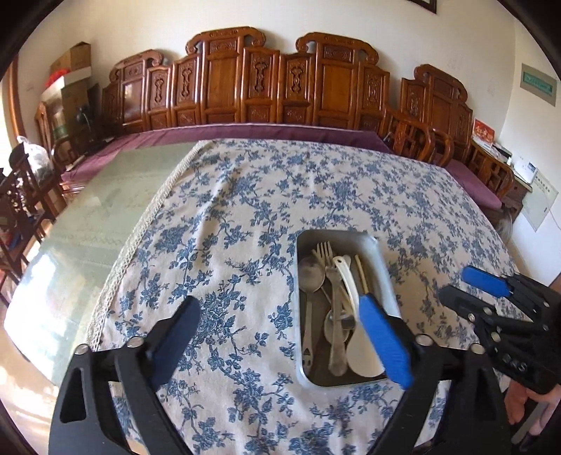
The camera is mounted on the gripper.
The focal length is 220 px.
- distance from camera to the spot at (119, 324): 22.9 cm.
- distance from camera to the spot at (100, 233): 35.1 cm.
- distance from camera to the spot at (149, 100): 107.6 cm.
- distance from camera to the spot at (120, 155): 64.0 cm.
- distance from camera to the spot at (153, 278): 29.1 cm.
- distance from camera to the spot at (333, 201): 44.1 cm.
